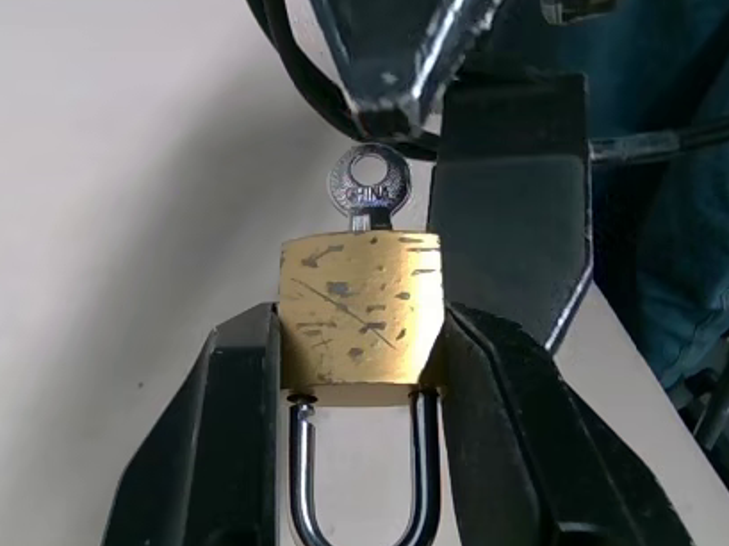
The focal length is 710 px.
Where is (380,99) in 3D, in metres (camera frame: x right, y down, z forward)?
(0.001, -0.016, 0.065)

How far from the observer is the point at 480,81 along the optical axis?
146mm

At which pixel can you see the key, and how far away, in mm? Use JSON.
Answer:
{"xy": [366, 186], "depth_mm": 106}

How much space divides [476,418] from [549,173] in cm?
6.5

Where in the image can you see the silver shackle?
(362, 498)

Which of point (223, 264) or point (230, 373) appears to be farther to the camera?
point (223, 264)

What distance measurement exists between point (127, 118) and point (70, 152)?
0.095 feet

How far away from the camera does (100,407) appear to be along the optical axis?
0.190 metres

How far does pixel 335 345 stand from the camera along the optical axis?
91mm

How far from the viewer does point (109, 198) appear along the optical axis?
24.2cm

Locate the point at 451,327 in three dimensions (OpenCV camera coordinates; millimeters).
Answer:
(11, 7, 91)

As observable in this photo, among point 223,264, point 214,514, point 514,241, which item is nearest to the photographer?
point 214,514

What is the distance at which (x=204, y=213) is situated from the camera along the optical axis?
0.247 metres

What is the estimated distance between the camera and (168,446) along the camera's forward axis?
2.66 inches

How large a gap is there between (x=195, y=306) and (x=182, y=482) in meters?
0.160

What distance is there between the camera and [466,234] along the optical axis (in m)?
0.125

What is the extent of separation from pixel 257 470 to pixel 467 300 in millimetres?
63

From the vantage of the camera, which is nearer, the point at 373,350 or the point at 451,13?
the point at 451,13

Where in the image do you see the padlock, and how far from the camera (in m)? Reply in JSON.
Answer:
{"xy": [362, 307], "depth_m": 0.093}

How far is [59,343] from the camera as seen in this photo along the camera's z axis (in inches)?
7.89
